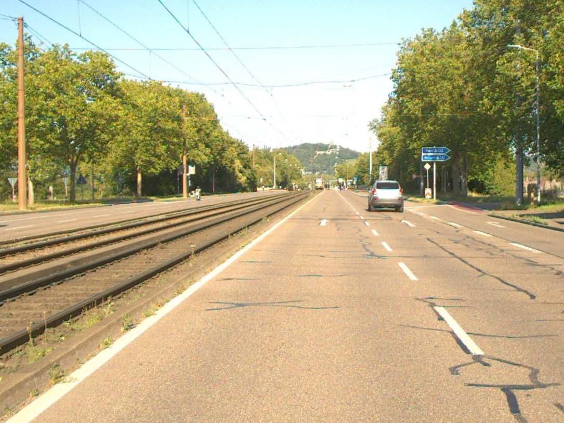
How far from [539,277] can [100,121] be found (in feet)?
199

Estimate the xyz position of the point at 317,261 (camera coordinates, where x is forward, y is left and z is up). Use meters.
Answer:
(16.71, -0.71, -0.94)

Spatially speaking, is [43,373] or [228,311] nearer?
[43,373]

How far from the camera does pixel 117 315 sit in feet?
34.3

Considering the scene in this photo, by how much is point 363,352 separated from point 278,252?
11.0m

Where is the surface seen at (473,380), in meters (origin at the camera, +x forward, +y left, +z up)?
(6.56, -1.51, -1.27)

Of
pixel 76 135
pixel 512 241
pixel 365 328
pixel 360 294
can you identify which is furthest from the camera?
pixel 76 135

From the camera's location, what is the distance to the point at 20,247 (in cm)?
2294

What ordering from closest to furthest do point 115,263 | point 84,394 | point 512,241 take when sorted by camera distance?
1. point 84,394
2. point 115,263
3. point 512,241

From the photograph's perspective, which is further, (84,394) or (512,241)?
(512,241)

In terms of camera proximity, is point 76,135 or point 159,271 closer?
point 159,271

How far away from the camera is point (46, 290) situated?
13.9 m

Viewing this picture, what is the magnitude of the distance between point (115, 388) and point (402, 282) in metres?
7.29

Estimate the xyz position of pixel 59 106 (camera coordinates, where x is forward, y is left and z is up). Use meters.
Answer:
(68.12, 17.61, 8.02)

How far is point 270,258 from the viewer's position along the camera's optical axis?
684 inches

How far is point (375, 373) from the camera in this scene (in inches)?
271

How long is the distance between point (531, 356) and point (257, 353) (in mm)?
2488

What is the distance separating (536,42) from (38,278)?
40.1 m

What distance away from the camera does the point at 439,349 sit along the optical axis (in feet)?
25.7

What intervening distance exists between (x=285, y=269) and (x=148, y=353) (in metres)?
7.46

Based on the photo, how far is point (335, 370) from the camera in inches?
271

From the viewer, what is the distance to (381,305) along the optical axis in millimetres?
10594

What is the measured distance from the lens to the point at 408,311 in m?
10.1
